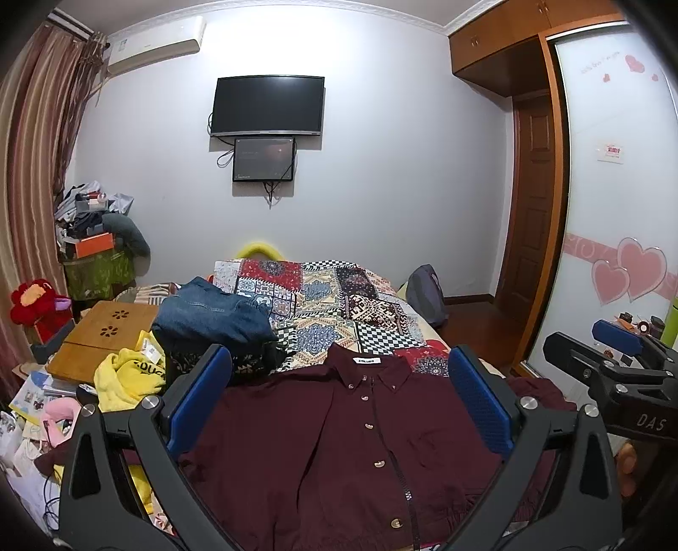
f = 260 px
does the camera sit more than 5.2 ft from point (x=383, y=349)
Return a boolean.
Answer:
false
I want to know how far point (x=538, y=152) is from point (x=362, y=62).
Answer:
5.1 ft
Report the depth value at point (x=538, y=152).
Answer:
4.9 ft
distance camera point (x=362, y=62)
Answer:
4.6 ft
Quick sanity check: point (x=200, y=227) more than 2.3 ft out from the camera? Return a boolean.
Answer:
true
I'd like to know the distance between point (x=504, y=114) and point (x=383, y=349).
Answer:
8.1 ft
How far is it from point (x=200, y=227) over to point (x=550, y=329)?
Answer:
7.2 ft
